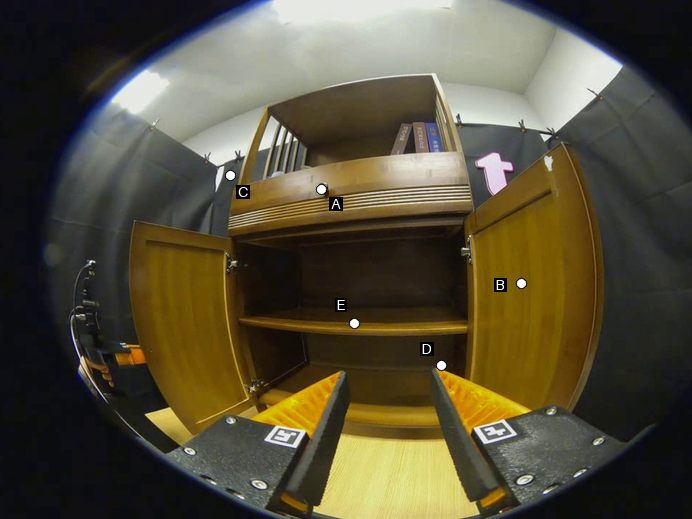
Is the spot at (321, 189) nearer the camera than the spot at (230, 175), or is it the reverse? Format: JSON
{"answer": "spot at (321, 189)"}
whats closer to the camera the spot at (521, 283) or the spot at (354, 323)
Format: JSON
{"answer": "spot at (521, 283)"}
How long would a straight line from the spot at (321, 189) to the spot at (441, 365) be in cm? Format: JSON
{"answer_cm": 80}
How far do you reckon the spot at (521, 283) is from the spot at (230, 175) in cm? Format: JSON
{"answer_cm": 153}
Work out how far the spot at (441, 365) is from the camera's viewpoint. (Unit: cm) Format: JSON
{"answer_cm": 75}
